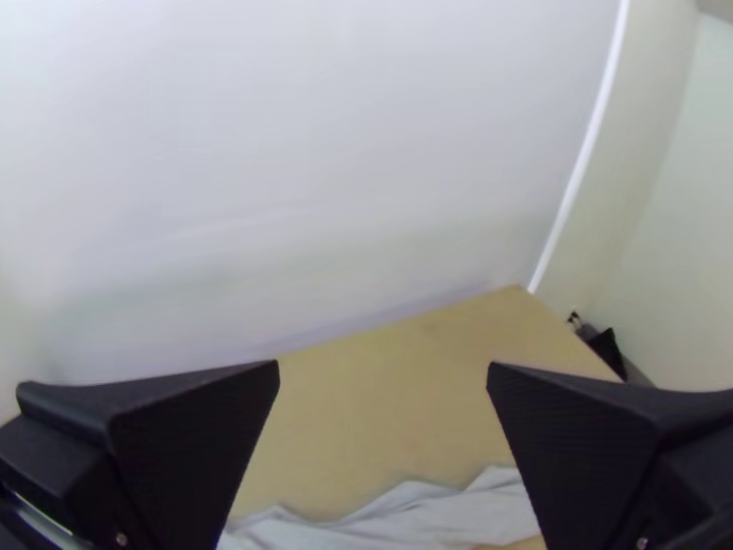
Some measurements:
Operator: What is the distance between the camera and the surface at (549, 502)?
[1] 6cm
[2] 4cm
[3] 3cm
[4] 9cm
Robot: [1] 6cm
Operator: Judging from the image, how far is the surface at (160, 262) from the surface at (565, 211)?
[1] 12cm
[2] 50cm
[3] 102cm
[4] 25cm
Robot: [3] 102cm
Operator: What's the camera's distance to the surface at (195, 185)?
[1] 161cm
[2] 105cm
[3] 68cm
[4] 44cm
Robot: [4] 44cm
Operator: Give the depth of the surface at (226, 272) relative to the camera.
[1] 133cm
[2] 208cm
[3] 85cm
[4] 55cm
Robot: [4] 55cm
